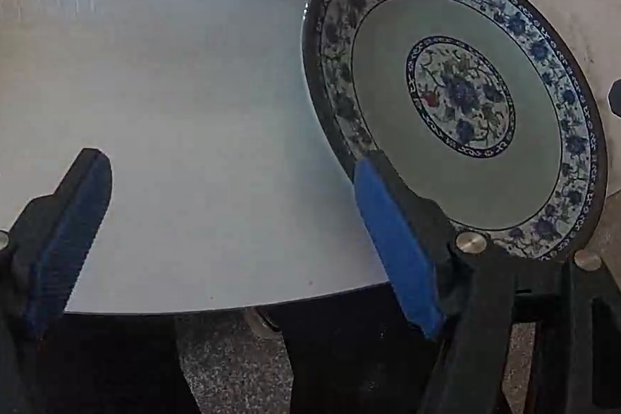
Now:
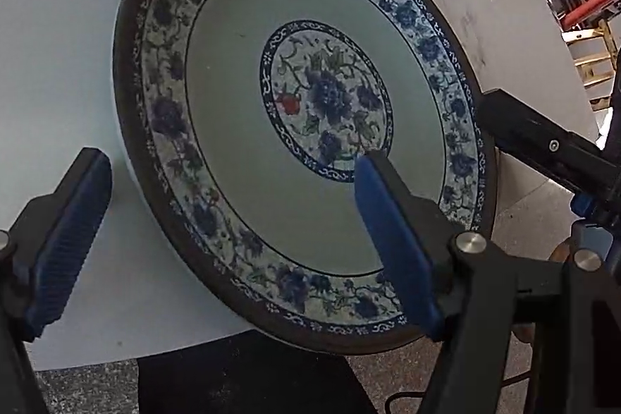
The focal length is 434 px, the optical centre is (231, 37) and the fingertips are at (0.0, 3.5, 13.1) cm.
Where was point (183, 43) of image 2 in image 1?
[348, 56]
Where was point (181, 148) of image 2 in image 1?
[356, 129]
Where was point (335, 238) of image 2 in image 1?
[475, 201]
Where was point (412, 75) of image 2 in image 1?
[527, 73]
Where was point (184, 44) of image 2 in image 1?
[349, 57]
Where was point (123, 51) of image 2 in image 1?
[310, 61]
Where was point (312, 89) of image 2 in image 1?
[447, 87]
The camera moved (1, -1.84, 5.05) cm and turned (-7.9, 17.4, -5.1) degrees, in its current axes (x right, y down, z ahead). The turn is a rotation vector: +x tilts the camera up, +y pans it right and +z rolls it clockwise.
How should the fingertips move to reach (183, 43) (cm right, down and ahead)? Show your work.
In image 1: (348, 56)
Lens distortion: small
Corrected for the turn = (348, 56) rotated by (7.9, -17.4, 5.1) degrees = (214, 0)
Disparity in y = 0 - 43 = -43 px
Pixels from centre = 0 - 37 = -37 px
Depth = (focal length · move down - pixels from centre · move ahead) / disparity = (434 · (-1.84) - (-37) · 5.05) / (-43) = (-798.56 - (-186.85)) / (-43) = -611.71 / (-43) = 14.2 cm
Right of the camera = (x - centre x) · depth / focal length = (183 - 231) · 14.2 / 434 = -1.6 cm
Down from the camera = (y - centre y) · depth / focal length = (43 - 37) · 14.2 / 434 = 0.2 cm
Offset = (right, down, depth) - fingertips = (-1.6, 0.2, 14.2) - (0.0, 3.5, 13.1) = (-1.6, -3.3, 1.1) cm
Would closing now pinch that exact spot? no
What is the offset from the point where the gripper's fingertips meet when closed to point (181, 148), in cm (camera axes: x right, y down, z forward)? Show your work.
In image 1: (356, 129)
Lens distortion: small
Corrected for the turn = (356, 129) rotated by (7.9, -17.4, 5.1) degrees = (214, 70)
Disparity in y = 70 - 148 = -78 px
Pixels from centre = 70 - 37 = 33 px
Depth = (focal length · move down - pixels from centre · move ahead) / disparity = (434 · (-1.84) - 33 · 5.05) / (-78) = (-798.56 - 166.65) / (-78) = -965.21 / (-78) = 12.4 cm
Right of the camera = (x - centre x) · depth / focal length = (181 - 231) · 12.4 / 434 = -1.4 cm
Down from the camera = (y - centre y) · depth / focal length = (148 - 37) · 12.4 / 434 = 3.2 cm
Offset = (right, down, depth) - fingertips = (-1.4, 3.2, 12.4) - (0.0, 3.5, 13.1) = (-1.4, -0.3, -0.7) cm
Would closing now pinch that exact spot? yes
